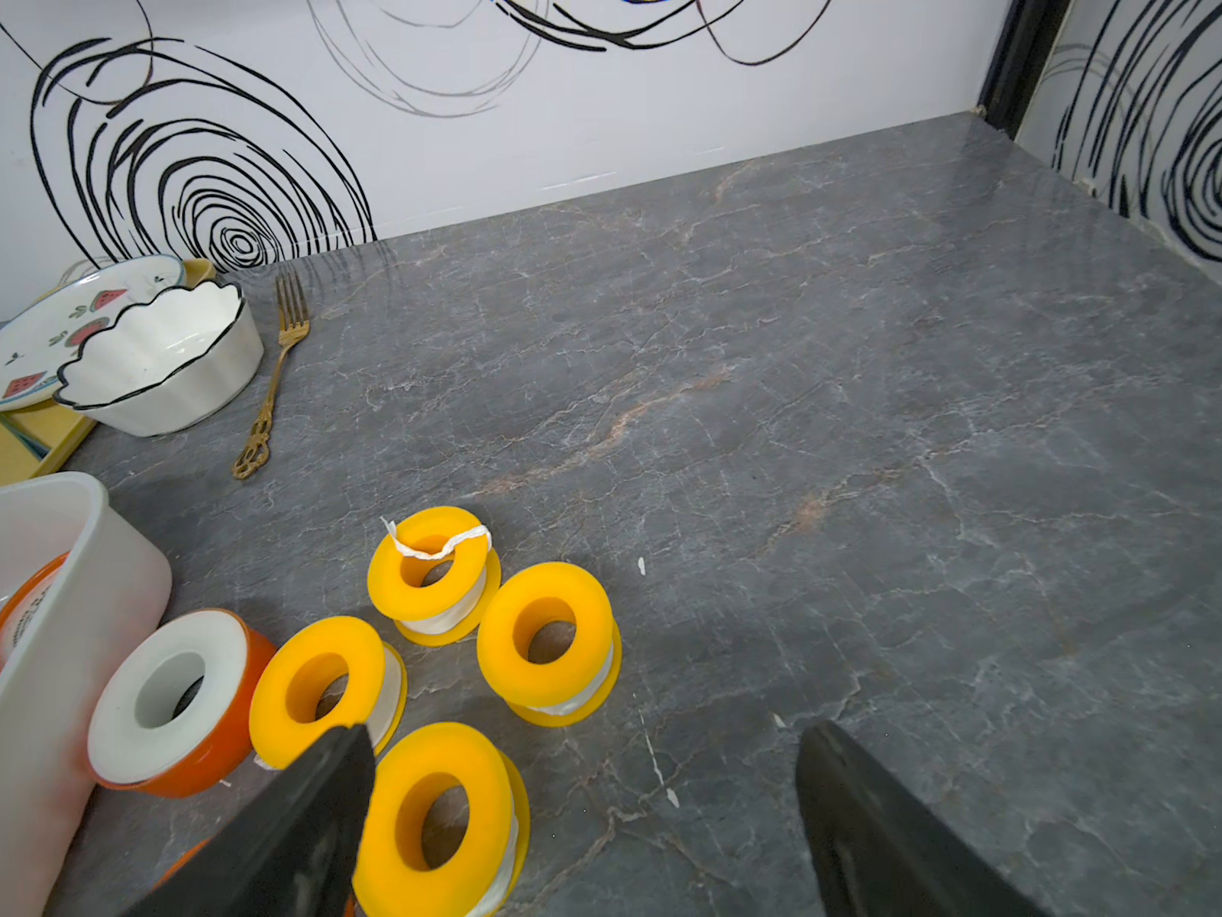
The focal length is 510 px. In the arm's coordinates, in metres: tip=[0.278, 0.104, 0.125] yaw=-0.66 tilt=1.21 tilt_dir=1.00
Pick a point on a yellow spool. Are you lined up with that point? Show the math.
Yellow spool: at (439, 819)
Spot straight below the gripper: (660, 846)
Offset right in the image ≈ -0.082 m
Offset up in the image ≈ 0.008 m
Image right, in the arm's axes = (cos(yaw), sin(yaw)) = (cos(-0.66), sin(-0.66)) = (0.790, -0.613)
Image up, in the arm's axes = (-sin(yaw), cos(yaw)) = (0.613, 0.790)
Move = offset right × image right + offset up × image up = -0.082 × (0.790, -0.613) + 0.008 × (0.613, 0.790) = (-0.060, 0.057) m
Goal = tip + move = (0.278, 0.104) + (-0.060, 0.057) = (0.218, 0.161) m
Length of the move = √((-0.060)² + 0.057²) = 0.083 m
Lined up (within 0.02 m)? 0.083 ≥ 0.02, so no
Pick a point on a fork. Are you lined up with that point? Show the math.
Fork: at (271, 380)
Spot straight below the gripper: (660, 846)
Offset right in the image ≈ -0.273 m
Offset up in the image ≈ 0.277 m
Image right, in the arm's axes = (cos(yaw), sin(yaw)) = (cos(-0.66), sin(-0.66)) = (0.790, -0.613)
Image up, in the arm's axes = (-sin(yaw), cos(yaw)) = (0.613, 0.790)
Move = offset right × image right + offset up × image up = -0.273 × (0.790, -0.613) + 0.277 × (0.613, 0.790) = (-0.046, 0.386) m
Goal = tip + move = (0.278, 0.104) + (-0.046, 0.386) = (0.232, 0.490) m
Length of the move = √((-0.046)² + 0.386²) = 0.389 m
Lined up (within 0.02 m)? 0.389 ≥ 0.02, so no
